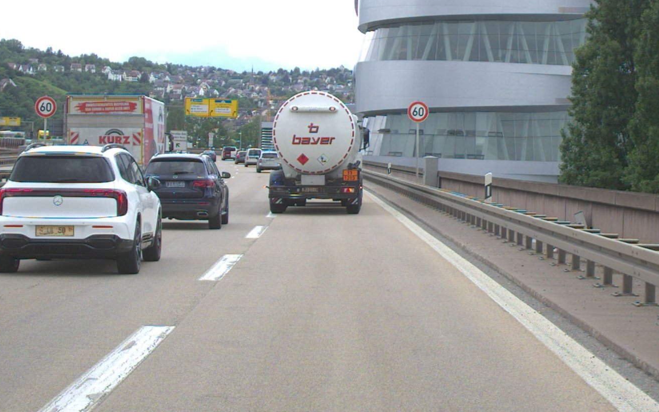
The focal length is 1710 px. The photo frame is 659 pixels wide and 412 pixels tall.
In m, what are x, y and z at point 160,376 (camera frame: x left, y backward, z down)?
(1.18, -12.00, 1.19)

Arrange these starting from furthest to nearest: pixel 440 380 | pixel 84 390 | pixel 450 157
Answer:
1. pixel 450 157
2. pixel 440 380
3. pixel 84 390

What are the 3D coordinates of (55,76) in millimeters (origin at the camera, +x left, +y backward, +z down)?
(9763, -61067, -4609)

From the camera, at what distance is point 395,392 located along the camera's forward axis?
36.9 ft

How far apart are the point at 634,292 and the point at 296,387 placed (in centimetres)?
846

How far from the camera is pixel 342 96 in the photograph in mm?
45940

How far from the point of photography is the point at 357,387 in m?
11.6

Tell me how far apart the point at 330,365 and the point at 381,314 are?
165 inches

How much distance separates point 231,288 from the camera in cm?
2038

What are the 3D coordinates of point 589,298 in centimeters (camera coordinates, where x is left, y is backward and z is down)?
(-281, -1845, 99)

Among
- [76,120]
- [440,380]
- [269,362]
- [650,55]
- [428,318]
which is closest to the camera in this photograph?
[440,380]

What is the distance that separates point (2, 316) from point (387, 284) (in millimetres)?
5917

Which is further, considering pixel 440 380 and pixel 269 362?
pixel 269 362

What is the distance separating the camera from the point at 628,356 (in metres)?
13.5

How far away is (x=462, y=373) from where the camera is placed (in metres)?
12.4

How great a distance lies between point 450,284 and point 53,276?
502 centimetres

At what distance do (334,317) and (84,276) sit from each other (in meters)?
6.23

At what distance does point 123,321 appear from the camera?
1586cm

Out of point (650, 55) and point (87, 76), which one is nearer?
point (87, 76)

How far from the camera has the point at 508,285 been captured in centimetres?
2127

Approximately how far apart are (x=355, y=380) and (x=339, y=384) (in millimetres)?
165

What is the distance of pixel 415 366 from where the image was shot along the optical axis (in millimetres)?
12809

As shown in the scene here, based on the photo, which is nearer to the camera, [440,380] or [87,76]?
[440,380]
